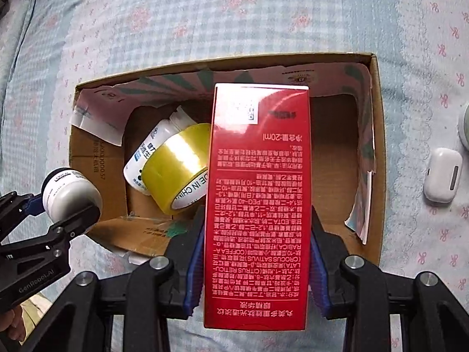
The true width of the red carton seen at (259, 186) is 0.038 m.
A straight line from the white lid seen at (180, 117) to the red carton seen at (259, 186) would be 0.162 m long.
